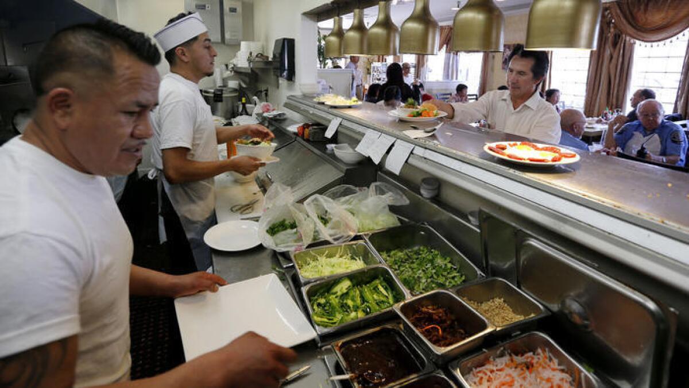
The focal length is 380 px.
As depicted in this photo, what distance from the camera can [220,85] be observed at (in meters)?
6.74

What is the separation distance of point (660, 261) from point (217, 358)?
1.11 metres

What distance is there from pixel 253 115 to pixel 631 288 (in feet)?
16.2

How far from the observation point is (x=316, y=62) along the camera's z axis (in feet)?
14.9

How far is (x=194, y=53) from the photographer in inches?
94.2

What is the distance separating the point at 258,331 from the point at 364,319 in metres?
0.38

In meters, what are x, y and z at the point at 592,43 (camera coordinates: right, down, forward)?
(0.85, -0.51, 1.30)

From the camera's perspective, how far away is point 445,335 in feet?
4.34

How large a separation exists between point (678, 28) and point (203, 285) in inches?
372

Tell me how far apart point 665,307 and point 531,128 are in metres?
2.41

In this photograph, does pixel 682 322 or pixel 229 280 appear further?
pixel 229 280

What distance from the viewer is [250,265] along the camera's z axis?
1.82 meters

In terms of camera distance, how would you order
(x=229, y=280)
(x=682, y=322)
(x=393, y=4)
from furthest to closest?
(x=393, y=4) → (x=229, y=280) → (x=682, y=322)

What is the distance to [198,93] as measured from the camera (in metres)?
2.40

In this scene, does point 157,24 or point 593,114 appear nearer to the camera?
point 157,24

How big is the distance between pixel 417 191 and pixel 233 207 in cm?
126

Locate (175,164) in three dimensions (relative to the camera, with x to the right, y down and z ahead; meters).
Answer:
(-0.99, -0.17, 2.26)

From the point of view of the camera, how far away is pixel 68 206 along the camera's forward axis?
81 centimetres

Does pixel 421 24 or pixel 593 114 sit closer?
pixel 421 24

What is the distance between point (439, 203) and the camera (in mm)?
2031

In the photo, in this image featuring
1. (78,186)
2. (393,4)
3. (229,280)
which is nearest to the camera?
(78,186)

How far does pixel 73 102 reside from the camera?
30.6 inches

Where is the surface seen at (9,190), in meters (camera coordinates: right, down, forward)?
(-0.64, -0.01, 0.73)
